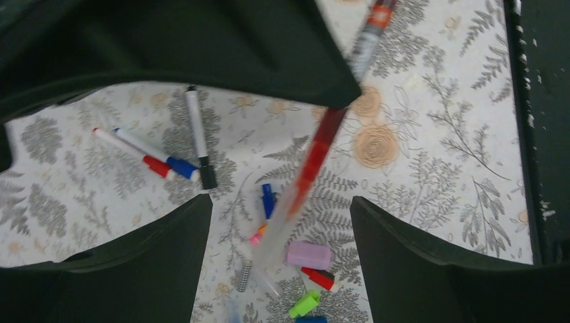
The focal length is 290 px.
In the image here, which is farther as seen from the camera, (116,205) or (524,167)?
(116,205)

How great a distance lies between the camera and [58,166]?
34.8 centimetres

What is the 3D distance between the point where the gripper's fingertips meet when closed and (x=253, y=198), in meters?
0.152

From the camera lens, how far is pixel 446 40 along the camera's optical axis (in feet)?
0.778

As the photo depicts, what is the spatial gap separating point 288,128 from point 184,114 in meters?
0.112

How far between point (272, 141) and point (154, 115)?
13.3 centimetres

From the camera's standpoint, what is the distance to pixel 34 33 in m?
0.074

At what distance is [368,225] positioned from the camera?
0.119 meters

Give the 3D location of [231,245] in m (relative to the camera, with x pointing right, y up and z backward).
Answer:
(-0.059, -0.087, -0.311)

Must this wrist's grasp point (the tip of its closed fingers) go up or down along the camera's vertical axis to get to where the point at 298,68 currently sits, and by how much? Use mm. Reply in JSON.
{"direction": "up", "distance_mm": 54}

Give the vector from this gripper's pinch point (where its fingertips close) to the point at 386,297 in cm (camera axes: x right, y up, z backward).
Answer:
(3.7, -2.7, 5.0)

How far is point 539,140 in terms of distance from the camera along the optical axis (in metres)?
0.233

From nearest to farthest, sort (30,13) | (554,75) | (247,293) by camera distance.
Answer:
(30,13)
(554,75)
(247,293)

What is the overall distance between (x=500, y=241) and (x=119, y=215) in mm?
395

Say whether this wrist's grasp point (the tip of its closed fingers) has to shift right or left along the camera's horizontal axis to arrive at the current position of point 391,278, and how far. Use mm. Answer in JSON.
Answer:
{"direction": "right", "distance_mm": 37}

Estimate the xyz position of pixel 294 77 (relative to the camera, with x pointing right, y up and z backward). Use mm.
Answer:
(3, 32, -107)

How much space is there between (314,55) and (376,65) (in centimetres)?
16.7

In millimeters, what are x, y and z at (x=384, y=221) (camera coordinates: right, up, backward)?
(36, -21, -107)

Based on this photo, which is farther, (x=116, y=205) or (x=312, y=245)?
(x=116, y=205)

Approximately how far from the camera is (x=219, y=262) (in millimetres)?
317

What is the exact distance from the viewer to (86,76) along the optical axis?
0.274 ft

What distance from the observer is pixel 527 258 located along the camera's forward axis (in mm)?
248

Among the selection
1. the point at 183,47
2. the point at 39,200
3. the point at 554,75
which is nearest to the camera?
the point at 183,47

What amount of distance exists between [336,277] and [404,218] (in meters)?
0.090

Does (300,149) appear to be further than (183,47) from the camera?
Yes

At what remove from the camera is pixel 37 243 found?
37.5cm
